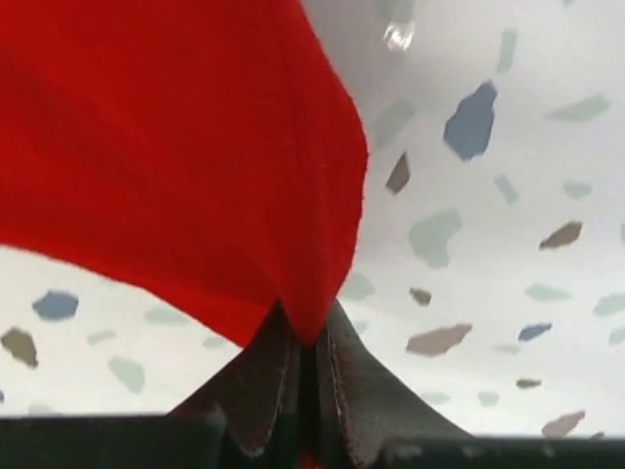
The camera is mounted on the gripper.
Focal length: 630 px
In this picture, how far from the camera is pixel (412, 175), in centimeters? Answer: approximately 17.0 cm
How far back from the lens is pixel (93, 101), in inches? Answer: approximately 5.9 in
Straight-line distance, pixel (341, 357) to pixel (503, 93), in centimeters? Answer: approximately 8.7 cm
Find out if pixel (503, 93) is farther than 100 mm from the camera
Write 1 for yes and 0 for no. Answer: 1
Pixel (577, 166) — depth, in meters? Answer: approximately 0.168 m
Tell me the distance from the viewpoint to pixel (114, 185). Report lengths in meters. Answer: approximately 0.162 m
